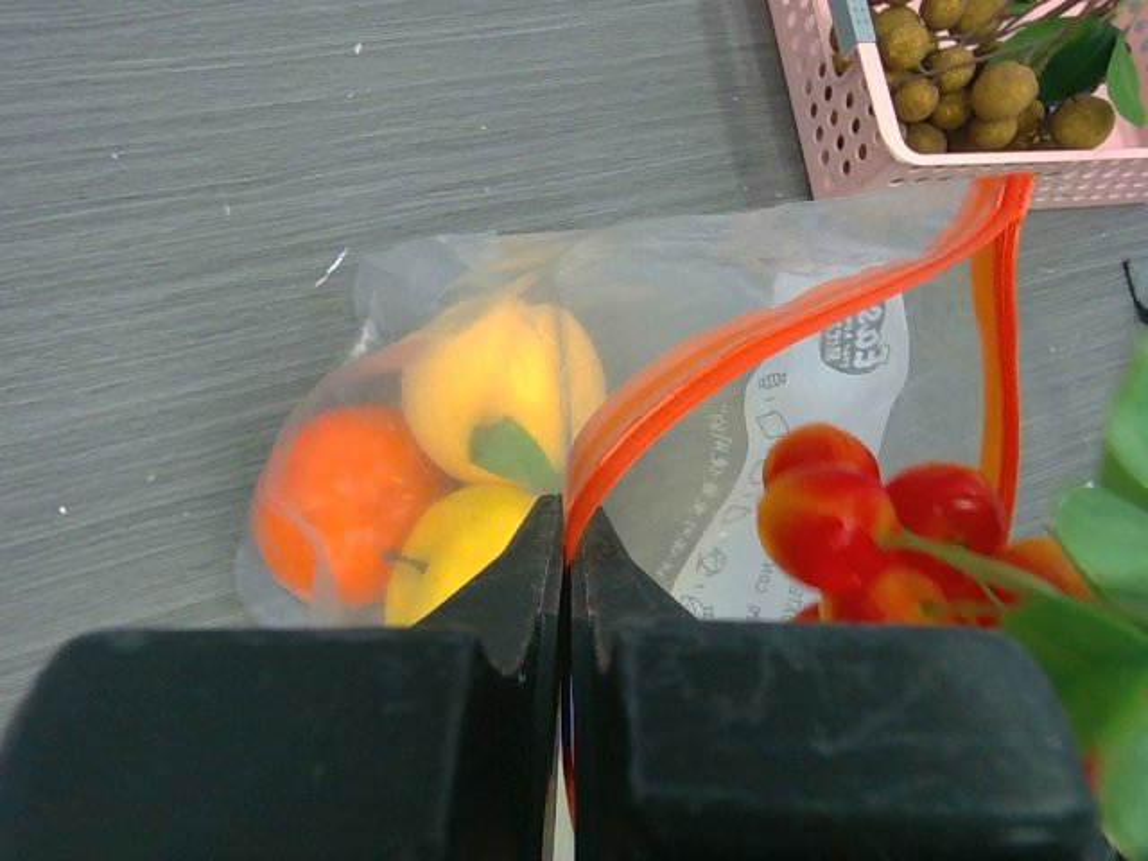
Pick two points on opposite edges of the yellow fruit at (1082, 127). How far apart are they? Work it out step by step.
Actual span ≈ 2.4 cm
Edge pixels: (1082, 97), (1082, 147)
Apparent span = 147 - 97 = 50 px
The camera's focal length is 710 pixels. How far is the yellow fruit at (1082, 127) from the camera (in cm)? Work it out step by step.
Distance = focal length * actual span / apparent span = 710 * 2.4 / 50 = 34.1 cm
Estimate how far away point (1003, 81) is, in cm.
34.1
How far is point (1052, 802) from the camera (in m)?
0.030
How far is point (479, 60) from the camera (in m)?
0.381
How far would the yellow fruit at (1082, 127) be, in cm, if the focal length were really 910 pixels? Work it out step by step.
Distance = focal length * actual span / apparent span = 910 * 2.4 / 50 = 43.7 cm
